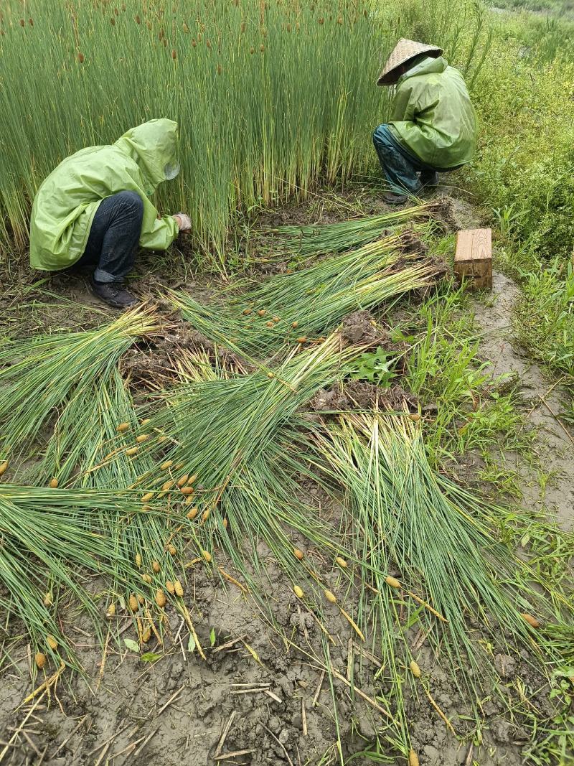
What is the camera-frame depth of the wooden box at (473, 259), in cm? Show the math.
Edge pixels: (476, 228), (476, 289)
Physical size parallel to the image plane ≈ 31.0 cm
Size in pixels = 289 - 228 = 61 px
Focal length ≈ 540 px
Distance from the camera = focal length * physical size / size in pixels = 540 * 31.0 / 61 = 274.4 cm
